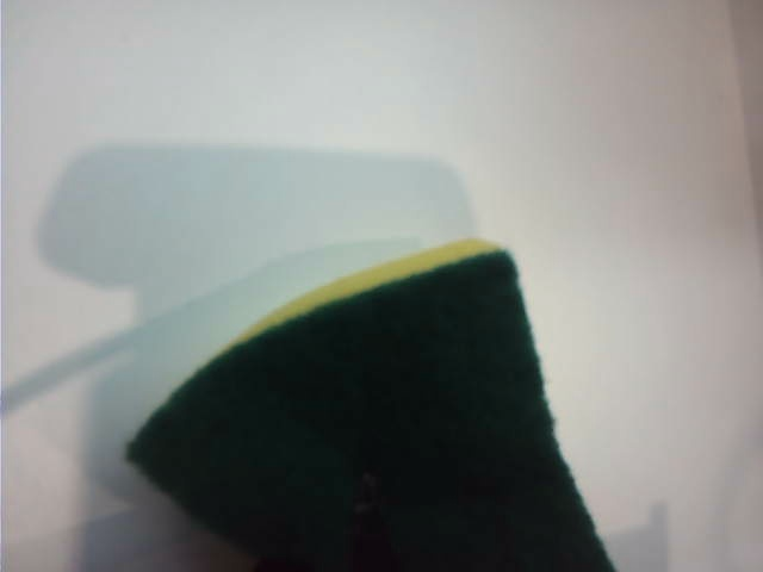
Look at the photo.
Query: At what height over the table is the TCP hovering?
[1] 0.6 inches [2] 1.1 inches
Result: 1
